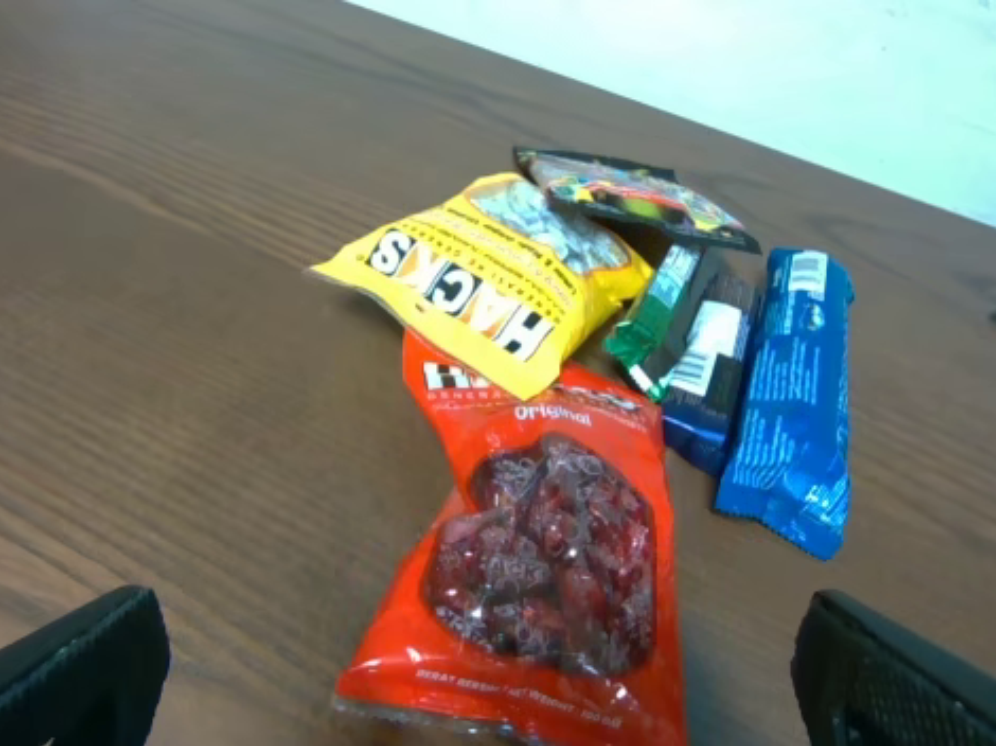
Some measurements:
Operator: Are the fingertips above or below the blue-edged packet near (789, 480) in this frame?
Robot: Below
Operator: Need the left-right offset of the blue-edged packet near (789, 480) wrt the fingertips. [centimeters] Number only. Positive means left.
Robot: -12.6
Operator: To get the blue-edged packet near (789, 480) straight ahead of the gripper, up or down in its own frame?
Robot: down
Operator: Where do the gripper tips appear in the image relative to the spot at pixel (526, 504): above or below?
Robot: Below
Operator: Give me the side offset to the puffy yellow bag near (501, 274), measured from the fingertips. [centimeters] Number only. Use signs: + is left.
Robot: -1.1
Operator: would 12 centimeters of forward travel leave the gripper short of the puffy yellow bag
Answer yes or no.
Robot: Yes
